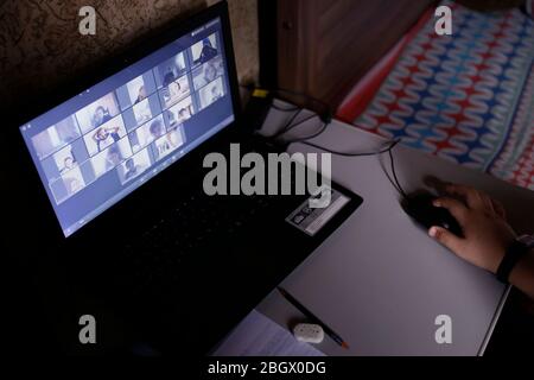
- Give the 3D distance separating the laptop screen located at x=132, y=125 and the laptop keyboard located at x=189, y=235.
- 175mm
- How far away from the viewer does the laptop keyboard located at x=189, y=235 sit?
- 1124mm
